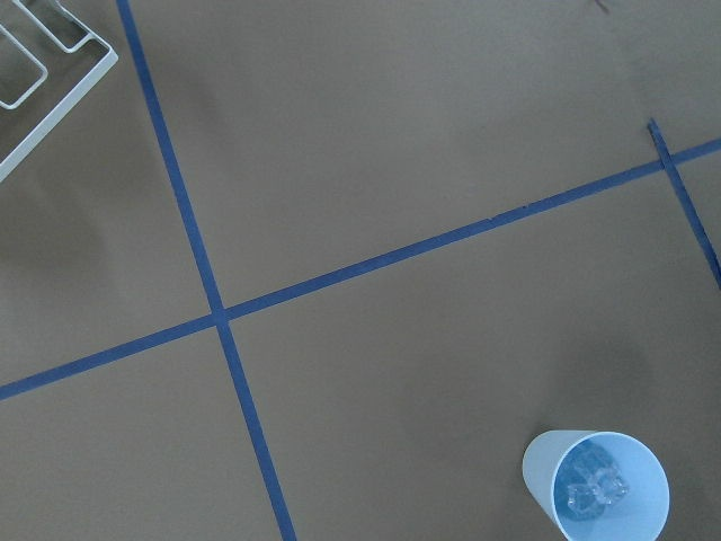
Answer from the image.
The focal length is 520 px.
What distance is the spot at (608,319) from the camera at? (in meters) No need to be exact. 0.43m
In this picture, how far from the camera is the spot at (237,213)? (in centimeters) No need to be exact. 43cm
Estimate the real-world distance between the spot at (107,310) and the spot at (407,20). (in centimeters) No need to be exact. 35cm
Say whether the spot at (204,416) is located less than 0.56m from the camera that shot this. yep
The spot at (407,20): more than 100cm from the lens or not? nope
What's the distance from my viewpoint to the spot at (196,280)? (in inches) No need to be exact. 16in
